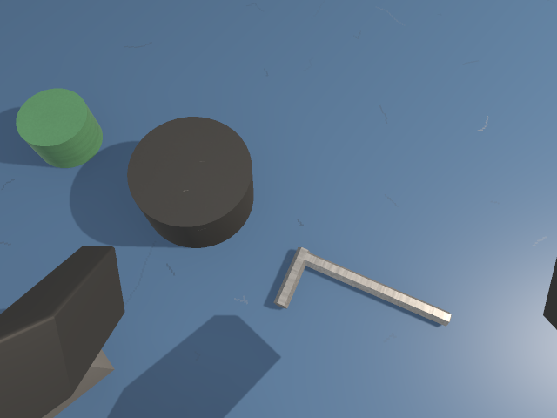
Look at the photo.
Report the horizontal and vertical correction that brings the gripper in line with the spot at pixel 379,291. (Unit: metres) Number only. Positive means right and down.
[0.026, 0.037]

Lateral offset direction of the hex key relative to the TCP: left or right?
right

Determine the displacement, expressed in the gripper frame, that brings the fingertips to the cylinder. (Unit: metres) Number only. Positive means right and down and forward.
[-0.048, -0.006, 0.065]

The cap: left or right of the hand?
left

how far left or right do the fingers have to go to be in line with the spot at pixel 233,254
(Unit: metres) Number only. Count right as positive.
-0.034

